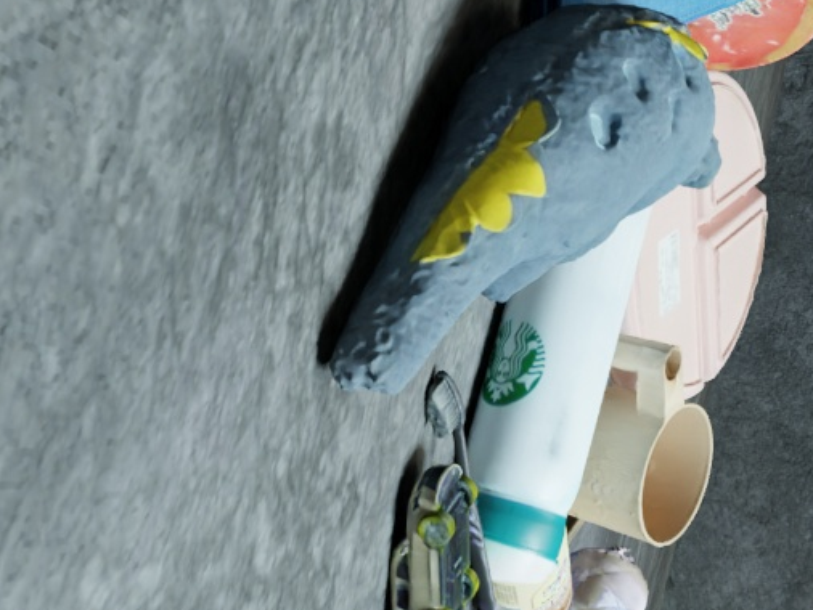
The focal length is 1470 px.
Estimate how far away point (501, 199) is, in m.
0.614
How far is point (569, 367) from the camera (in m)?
0.760
